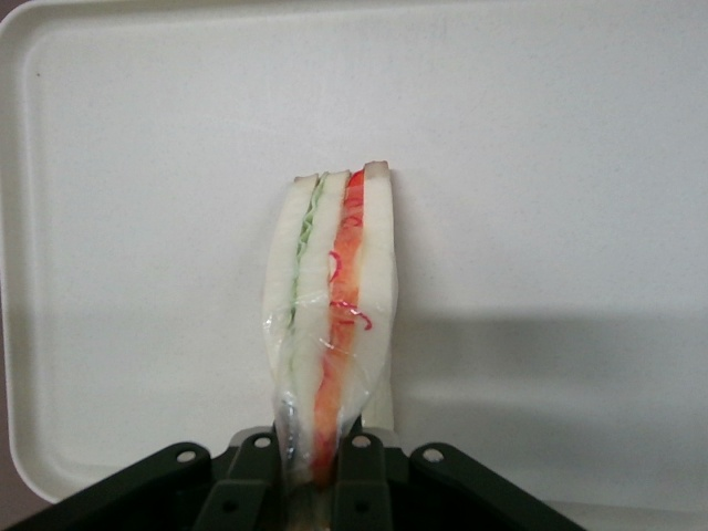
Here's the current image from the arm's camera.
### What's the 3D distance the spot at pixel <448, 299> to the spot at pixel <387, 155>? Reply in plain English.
roughly 7.6 cm

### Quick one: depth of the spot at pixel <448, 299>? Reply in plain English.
Somewhere near 20.9 cm.

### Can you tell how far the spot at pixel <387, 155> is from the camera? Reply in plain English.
Close to 20.8 cm.

